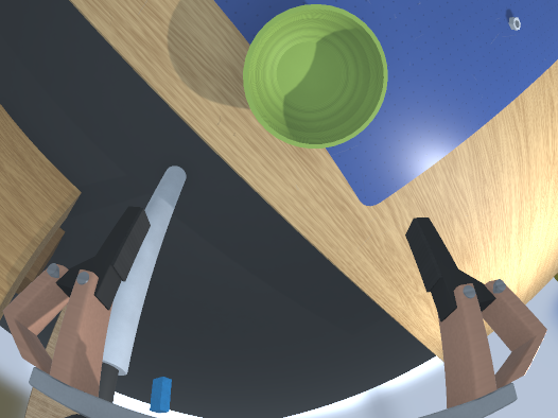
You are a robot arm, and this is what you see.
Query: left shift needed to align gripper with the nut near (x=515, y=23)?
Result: No.
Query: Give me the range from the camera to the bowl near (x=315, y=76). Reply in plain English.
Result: The distance between the lens and the bowl near (x=315, y=76) is 0.168 m.
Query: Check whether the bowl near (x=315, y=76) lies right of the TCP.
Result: Yes.
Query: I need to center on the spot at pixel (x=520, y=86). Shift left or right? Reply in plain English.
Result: The spot at pixel (x=520, y=86) is positioned to the gripper's right.
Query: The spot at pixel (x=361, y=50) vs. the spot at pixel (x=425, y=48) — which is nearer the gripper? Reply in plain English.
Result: Of the spot at pixel (x=361, y=50) and the spot at pixel (x=425, y=48), the one with less distance to the fingertips is the spot at pixel (x=361, y=50).
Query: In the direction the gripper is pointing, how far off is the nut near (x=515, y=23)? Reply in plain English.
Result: In the gripper's forward direction, the gap from the tips to the nut near (x=515, y=23) measures 0.151 m.
